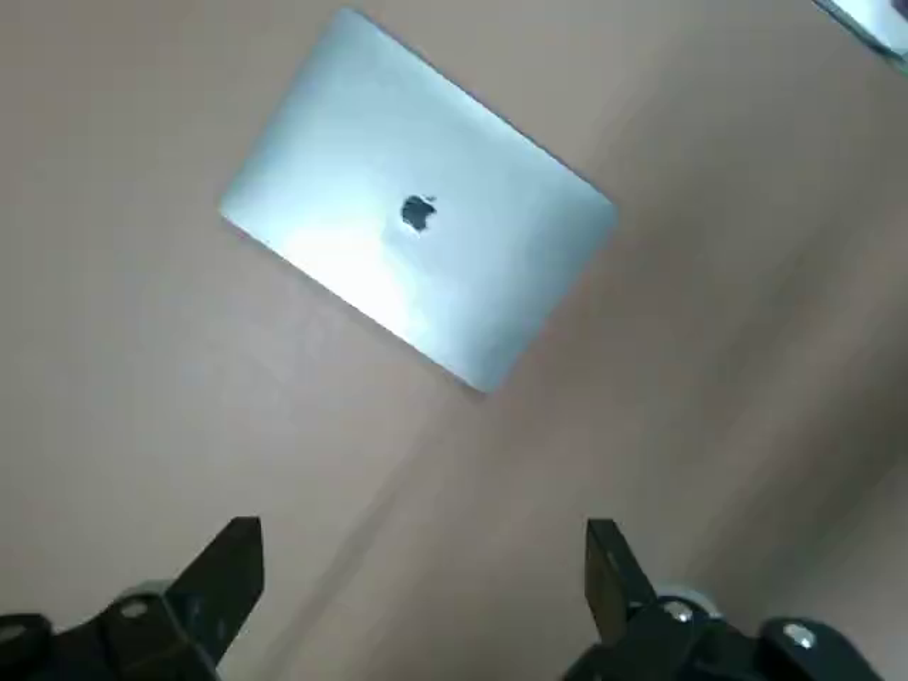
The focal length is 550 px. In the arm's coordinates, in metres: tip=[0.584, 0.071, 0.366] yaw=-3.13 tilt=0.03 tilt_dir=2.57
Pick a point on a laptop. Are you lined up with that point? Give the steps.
Laptop: at (383, 180)
Going straight down, the gripper lands at: (442, 346)
Offset right in the image ≈ -0.051 m
Offset up in the image ≈ 0.150 m
Image right, in the arm's axes = (cos(yaw), sin(yaw)) = (cos(-3.13), sin(-3.13)) = (-1.000, -0.012)
Image up, in the arm's axes = (-sin(yaw), cos(yaw)) = (0.012, -1.000)
Move = offset right × image right + offset up × image up = -0.051 × (-1.000, -0.012) + 0.150 × (0.012, -1.000) = (0.053, -0.149) m
Target = tip + move = (0.584, 0.071) + (0.053, -0.149) = (0.637, -0.078) m
Length of the move = √(0.053² + (-0.149)²) = 0.158 m
Lined up (within 0.02 m)? 0.158 ≥ 0.02, so no
